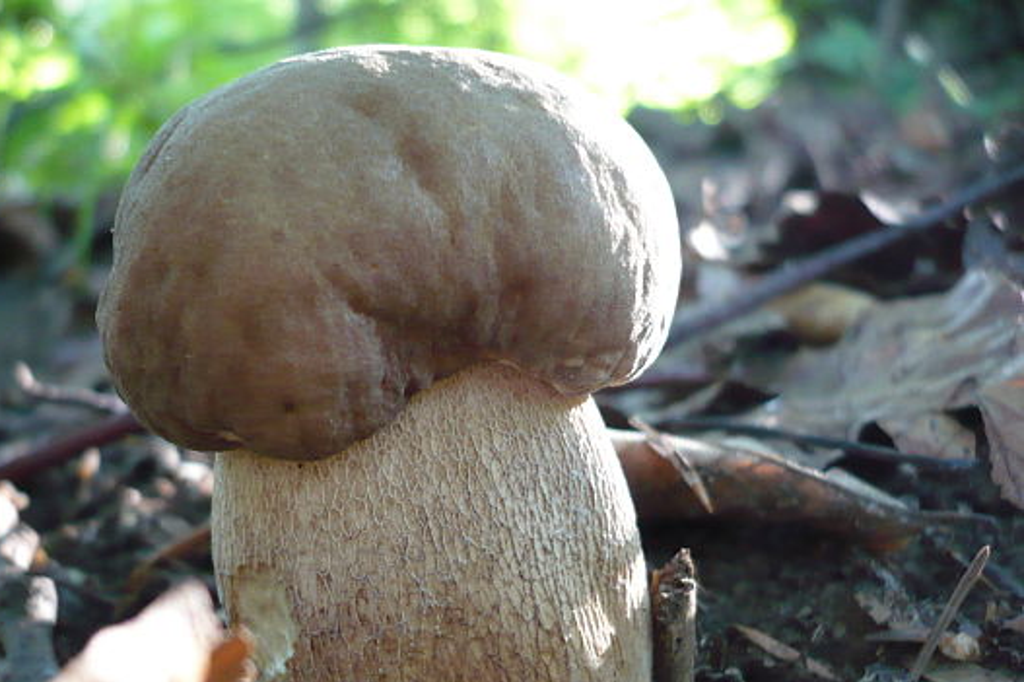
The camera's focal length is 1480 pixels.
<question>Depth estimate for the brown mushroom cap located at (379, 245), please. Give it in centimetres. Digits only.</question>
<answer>19.5</answer>
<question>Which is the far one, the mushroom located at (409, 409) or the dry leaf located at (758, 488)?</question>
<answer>dry leaf</answer>
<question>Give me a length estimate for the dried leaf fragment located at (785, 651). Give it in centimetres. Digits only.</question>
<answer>1.9</answer>
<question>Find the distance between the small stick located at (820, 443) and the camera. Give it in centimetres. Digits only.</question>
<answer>27.0</answer>
